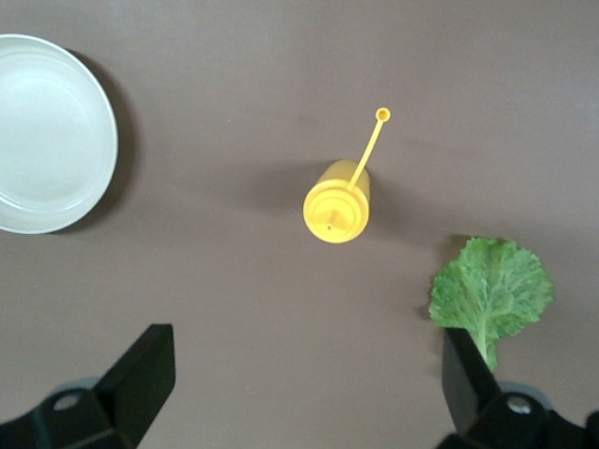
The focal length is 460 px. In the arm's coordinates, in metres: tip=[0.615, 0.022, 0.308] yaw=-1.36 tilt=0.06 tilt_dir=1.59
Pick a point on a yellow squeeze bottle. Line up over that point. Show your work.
Yellow squeeze bottle: at (335, 207)
Where the gripper would land: (337, 233)
Offset right in the image: about 0.000 m
Offset up in the image: about 0.017 m
Image right, in the arm's axes = (cos(yaw), sin(yaw)) = (cos(-1.36), sin(-1.36)) = (0.209, -0.978)
Image up, in the arm's axes = (-sin(yaw), cos(yaw)) = (0.978, 0.209)
Move = offset right * image right + offset up * image up = 0.000 * (0.209, -0.978) + 0.017 * (0.978, 0.209) = (0.017, 0.004) m
Goal = tip + move = (0.615, 0.022) + (0.017, 0.004) = (0.632, 0.026) m
Length of the move = sqrt(0.017^2 + 0.004^2) = 0.017 m
Lined up before the move (within 0.02 m)? 0.017 < 0.02, so yes
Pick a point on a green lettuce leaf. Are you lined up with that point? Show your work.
Green lettuce leaf: at (495, 290)
Where the gripper would land: (337, 233)
Offset right in the image: about 0.148 m
Offset up in the image: about -0.093 m
Image right, in the arm's axes = (cos(yaw), sin(yaw)) = (cos(-1.36), sin(-1.36)) = (0.209, -0.978)
Image up, in the arm's axes = (-sin(yaw), cos(yaw)) = (0.978, 0.209)
Move = offset right * image right + offset up * image up = 0.148 * (0.209, -0.978) + (-0.093) * (0.978, 0.209) = (-0.060, -0.164) m
Goal = tip + move = (0.615, 0.022) + (-0.060, -0.164) = (0.555, -0.142) m
Length of the move = sqrt((-0.060)^2 + (-0.164)^2) = 0.175 m
Lined up (within 0.02 m)? 0.175 >= 0.02, so no
